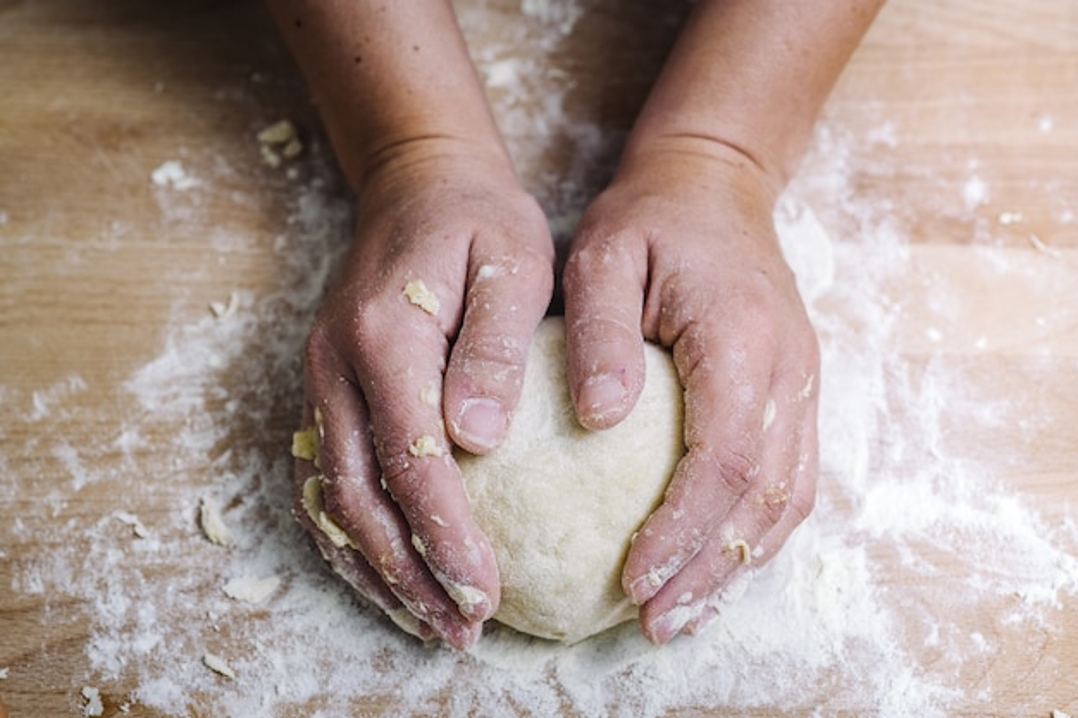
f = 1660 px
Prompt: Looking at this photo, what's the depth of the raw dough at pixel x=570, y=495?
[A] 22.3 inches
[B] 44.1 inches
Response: [A] 22.3 inches

